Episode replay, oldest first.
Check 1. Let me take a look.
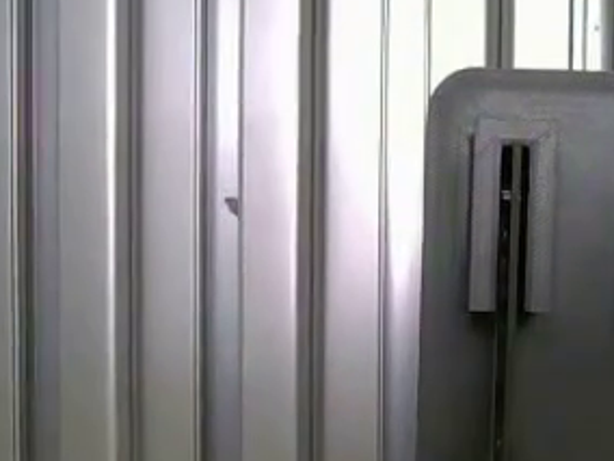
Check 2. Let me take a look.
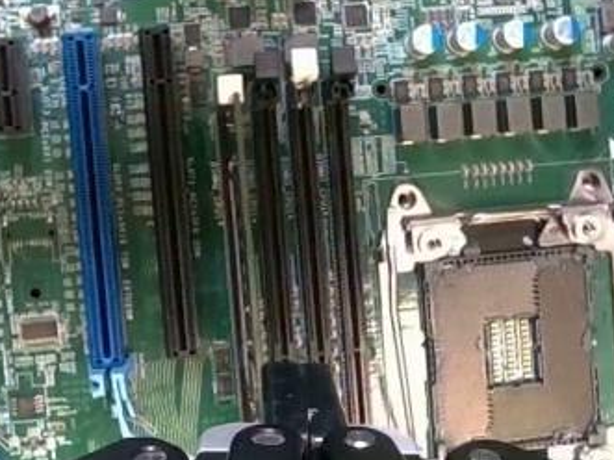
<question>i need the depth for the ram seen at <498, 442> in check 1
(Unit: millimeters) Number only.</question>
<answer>168</answer>
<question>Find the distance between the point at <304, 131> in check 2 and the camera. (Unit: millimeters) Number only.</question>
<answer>203</answer>
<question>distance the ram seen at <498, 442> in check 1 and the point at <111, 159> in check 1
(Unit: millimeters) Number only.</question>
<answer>103</answer>
